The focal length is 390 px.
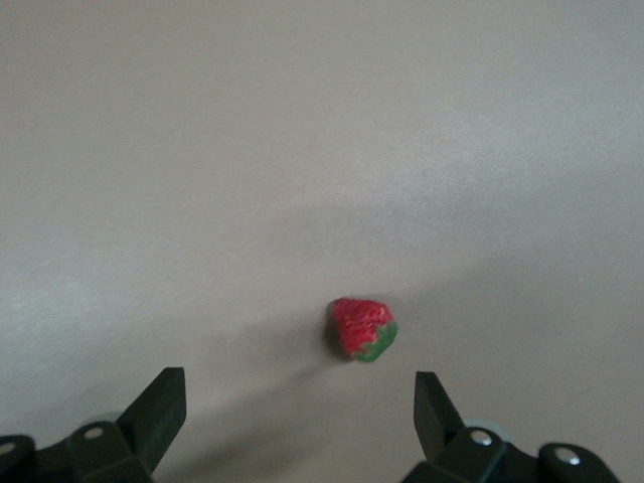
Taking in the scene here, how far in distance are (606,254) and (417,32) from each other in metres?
0.190

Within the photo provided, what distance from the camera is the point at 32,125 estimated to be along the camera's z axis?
0.202 metres

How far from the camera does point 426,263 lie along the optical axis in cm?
23.5

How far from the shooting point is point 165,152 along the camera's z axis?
0.212 m

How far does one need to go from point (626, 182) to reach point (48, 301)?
359mm

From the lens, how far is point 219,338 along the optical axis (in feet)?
0.697

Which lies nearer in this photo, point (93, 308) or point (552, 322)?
point (93, 308)

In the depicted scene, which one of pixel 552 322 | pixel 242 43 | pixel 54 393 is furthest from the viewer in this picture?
pixel 552 322

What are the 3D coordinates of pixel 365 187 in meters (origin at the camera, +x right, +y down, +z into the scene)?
(0.024, -0.034, 0.231)

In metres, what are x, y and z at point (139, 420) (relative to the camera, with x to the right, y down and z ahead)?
(-0.055, 0.052, 0.115)

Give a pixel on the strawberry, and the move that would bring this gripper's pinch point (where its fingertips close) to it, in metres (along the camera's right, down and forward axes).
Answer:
(361,327), offset (0.029, -0.020, 0.036)

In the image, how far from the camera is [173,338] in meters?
0.208

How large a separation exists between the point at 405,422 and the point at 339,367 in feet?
0.169

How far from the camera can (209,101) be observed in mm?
218

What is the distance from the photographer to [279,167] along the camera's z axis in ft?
0.731

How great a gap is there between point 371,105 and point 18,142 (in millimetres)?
193

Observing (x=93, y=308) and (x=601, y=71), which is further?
(x=601, y=71)

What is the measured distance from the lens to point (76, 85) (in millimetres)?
206
